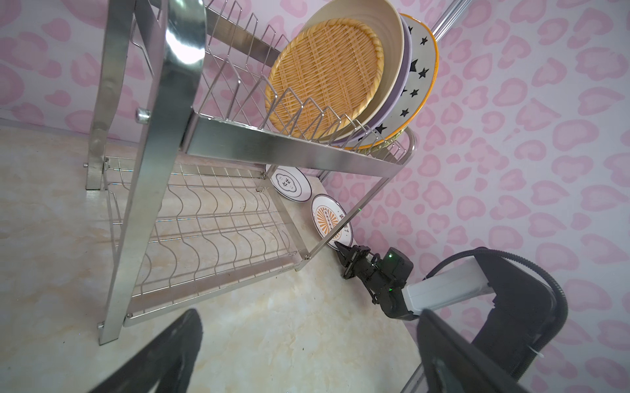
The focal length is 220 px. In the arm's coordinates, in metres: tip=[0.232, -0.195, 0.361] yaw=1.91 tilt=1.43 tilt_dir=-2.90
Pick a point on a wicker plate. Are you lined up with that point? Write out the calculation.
Wicker plate: pixel (329, 64)
Spot straight below the gripper: below the image
Gap right in the image ≈ 0.001 m
Gap up in the image ≈ 0.322 m
Image right, in the arm's axes = (cos(yaw), sin(yaw)) = (cos(1.91), sin(1.91)) = (-0.333, 0.943)
Image up, in the arm's axes = (-sin(yaw), cos(yaw)) = (-0.943, -0.333)
Move = gap right × image right + gap up × image up = 0.001 × (-0.333, 0.943) + 0.322 × (-0.943, -0.333) = (-0.304, -0.106) m
Target = tip + move = (0.232, -0.195) + (-0.304, -0.106) = (-0.072, -0.301) m
Distance to move = √((-0.304)² + (-0.106)²) = 0.322 m
Lined up (within 0.02 m)? 0.322 ≥ 0.02, so no
